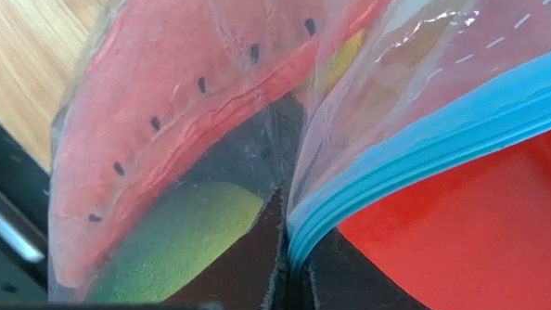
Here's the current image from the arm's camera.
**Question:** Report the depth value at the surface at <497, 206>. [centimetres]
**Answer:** 44.9 cm

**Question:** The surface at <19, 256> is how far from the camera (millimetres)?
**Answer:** 389 mm

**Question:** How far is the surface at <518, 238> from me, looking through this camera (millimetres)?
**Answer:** 464 mm

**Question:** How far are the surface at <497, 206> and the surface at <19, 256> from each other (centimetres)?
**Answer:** 33.5 cm

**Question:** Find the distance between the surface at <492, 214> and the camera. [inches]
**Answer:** 17.8 in

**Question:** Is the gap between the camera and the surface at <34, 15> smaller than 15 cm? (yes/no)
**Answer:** no

